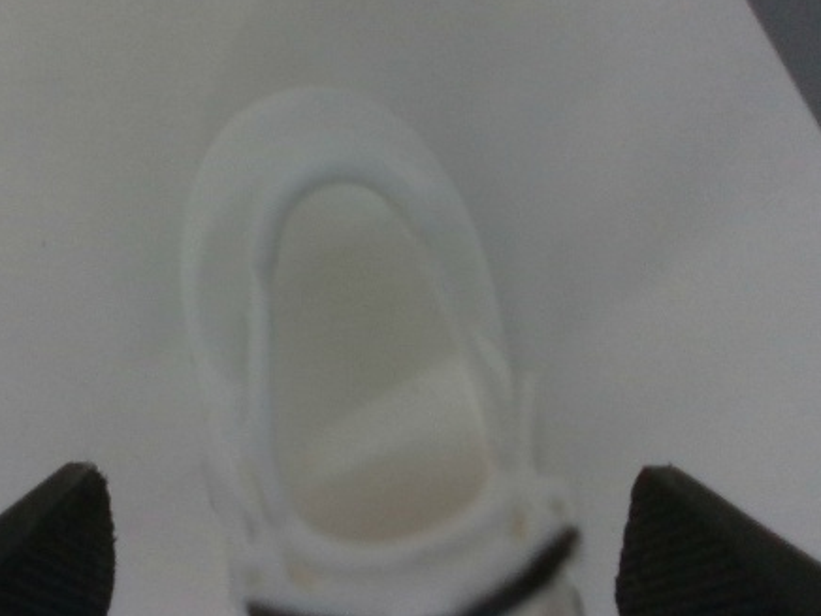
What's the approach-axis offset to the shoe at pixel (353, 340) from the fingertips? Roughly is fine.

4 cm

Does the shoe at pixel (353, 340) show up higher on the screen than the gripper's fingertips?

yes

